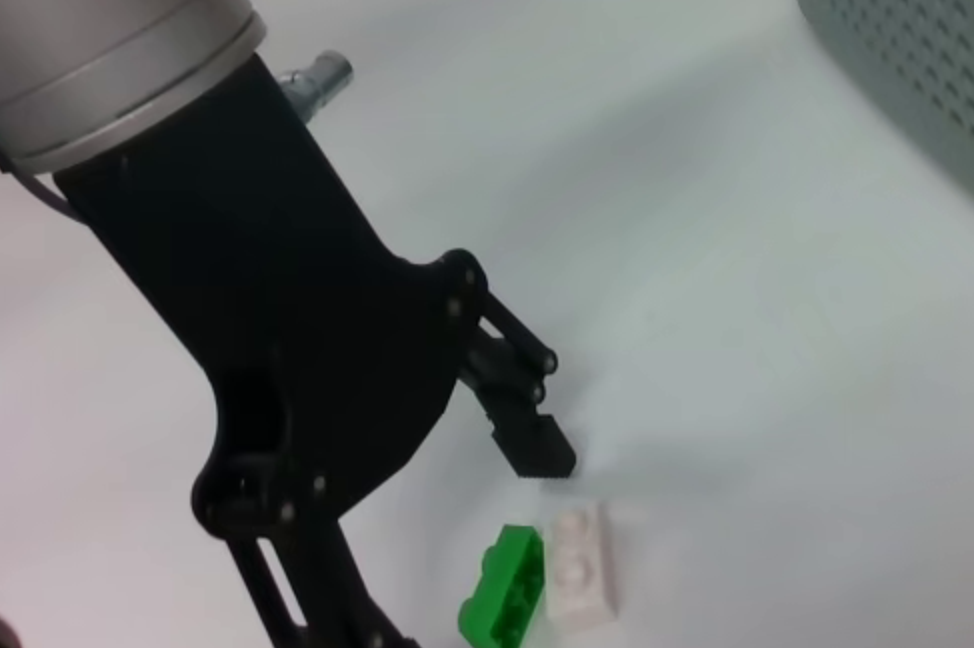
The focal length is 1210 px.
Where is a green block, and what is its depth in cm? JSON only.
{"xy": [503, 591], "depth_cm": 30.8}
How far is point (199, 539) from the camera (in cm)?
38.1
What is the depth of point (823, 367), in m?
0.345
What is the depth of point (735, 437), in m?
0.338
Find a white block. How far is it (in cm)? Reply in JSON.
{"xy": [583, 561], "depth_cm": 31.3}
